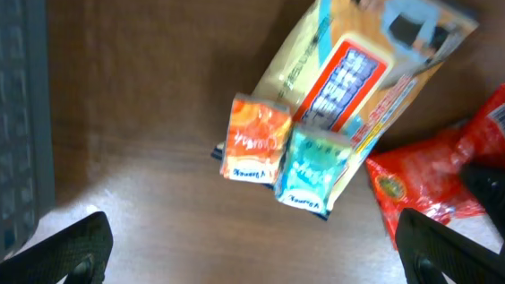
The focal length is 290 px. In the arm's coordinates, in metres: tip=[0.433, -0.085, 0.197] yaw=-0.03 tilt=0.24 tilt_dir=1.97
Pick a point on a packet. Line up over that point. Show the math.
Packet: pixel (260, 118)
Spot straight below the gripper: (274, 120)
Error right in the image ≈ -0.012 m
Error up in the image ≈ 0.002 m
Image right, in the arm's axes = (cos(yaw), sin(yaw)) = (cos(-0.03), sin(-0.03)) = (1.000, -0.030)
Image up, in the arm's axes = (-sin(yaw), cos(yaw)) = (0.030, 1.000)
Move = error right * image right + error up * image up = -0.012 * (1.000, -0.030) + 0.002 * (0.030, 1.000) = (-0.012, 0.002) m
Goal = tip + move = (0.433, -0.085) + (-0.012, 0.002) = (0.421, -0.083) m
Distance to move = sqrt((-0.012)^2 + 0.002^2) = 0.012 m
Lined up to begin with (within 0.02 m)? 0.012 < 0.02, so yes
